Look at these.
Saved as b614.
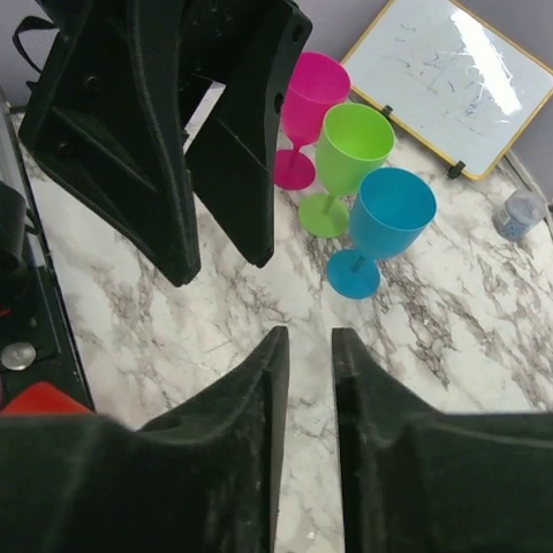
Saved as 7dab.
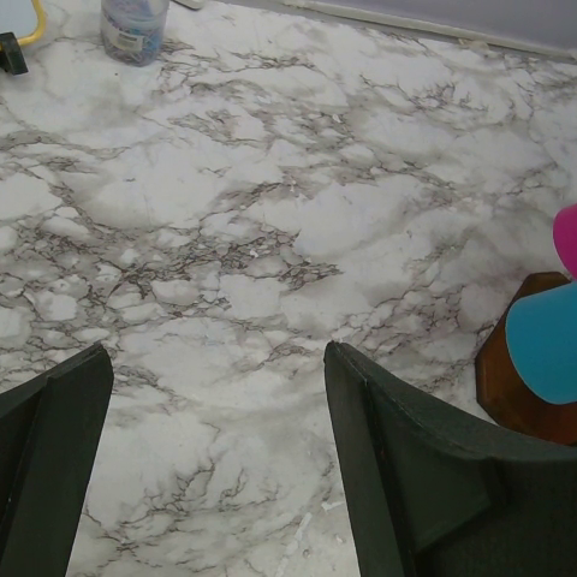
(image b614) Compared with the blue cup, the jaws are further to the left in the image.
